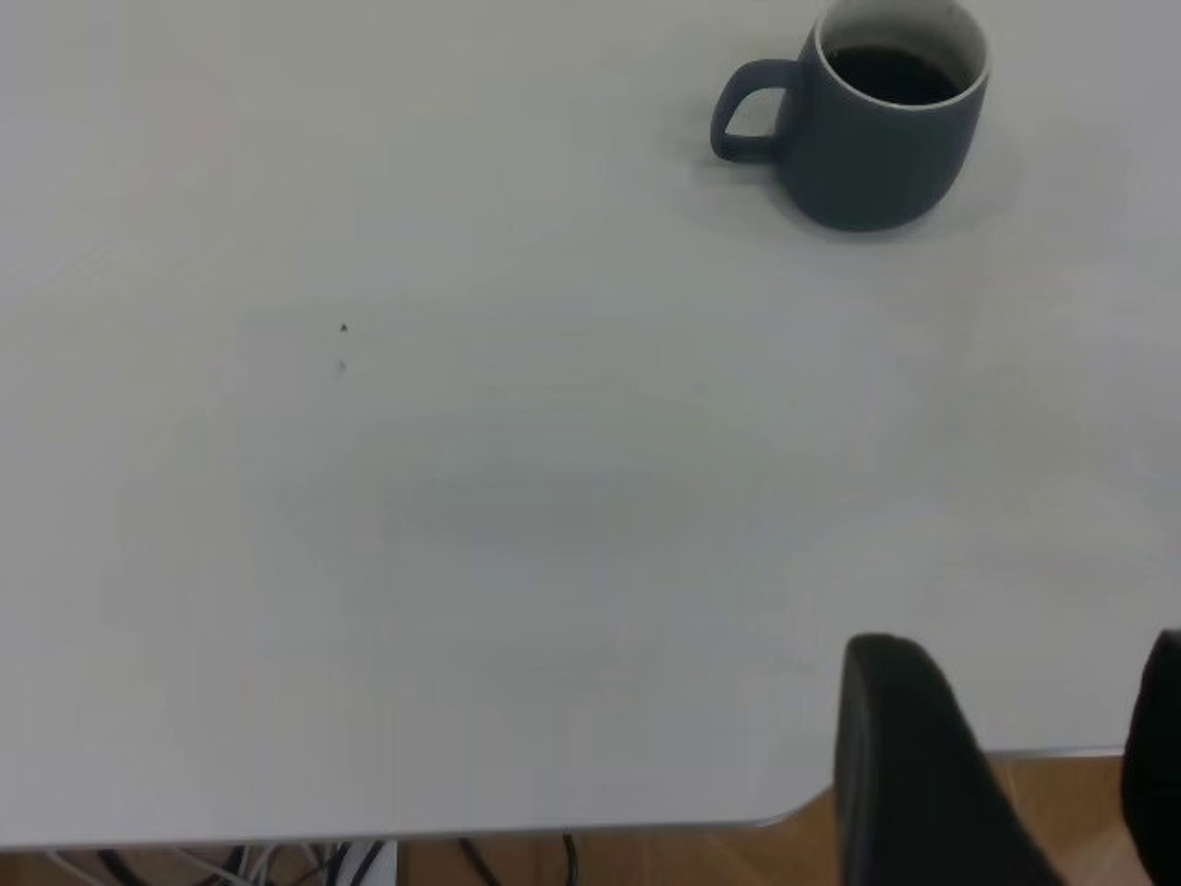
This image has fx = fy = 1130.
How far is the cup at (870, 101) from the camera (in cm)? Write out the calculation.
Actual size ≈ 9.8 cm
Opposite edges: (801, 56), (962, 162)
Apparent size = √((962 - 801)² + (162 - 56)²) = 193 px
Depth = focal length × actual size / apparent size = 1130 × 9.8 / 193 = 57.4 cm
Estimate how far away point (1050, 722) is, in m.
0.48
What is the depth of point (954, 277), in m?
0.58
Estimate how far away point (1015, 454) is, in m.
0.54
